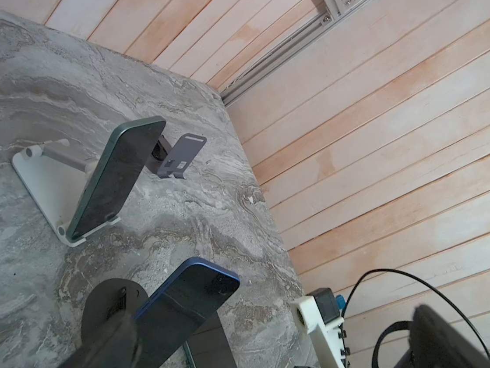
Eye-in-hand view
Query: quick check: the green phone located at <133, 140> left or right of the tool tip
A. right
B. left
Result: B. left
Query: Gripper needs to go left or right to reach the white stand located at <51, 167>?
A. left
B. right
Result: A. left
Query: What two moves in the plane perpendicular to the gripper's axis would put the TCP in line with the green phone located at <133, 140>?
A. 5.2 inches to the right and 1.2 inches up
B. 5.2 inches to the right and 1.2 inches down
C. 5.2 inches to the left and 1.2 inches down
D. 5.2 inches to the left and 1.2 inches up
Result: C. 5.2 inches to the left and 1.2 inches down
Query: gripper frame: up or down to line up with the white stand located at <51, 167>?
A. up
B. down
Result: B. down
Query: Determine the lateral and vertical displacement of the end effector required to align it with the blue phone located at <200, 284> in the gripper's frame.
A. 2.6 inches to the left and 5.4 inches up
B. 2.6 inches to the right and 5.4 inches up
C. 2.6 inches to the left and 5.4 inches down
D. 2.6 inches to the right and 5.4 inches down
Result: C. 2.6 inches to the left and 5.4 inches down
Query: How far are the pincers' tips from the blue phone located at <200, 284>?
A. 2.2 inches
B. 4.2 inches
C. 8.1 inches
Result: C. 8.1 inches
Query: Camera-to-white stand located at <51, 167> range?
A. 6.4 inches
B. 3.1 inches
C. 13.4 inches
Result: C. 13.4 inches
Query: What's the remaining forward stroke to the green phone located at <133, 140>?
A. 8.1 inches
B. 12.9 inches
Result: A. 8.1 inches
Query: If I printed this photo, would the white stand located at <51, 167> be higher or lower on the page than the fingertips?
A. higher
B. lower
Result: A. higher
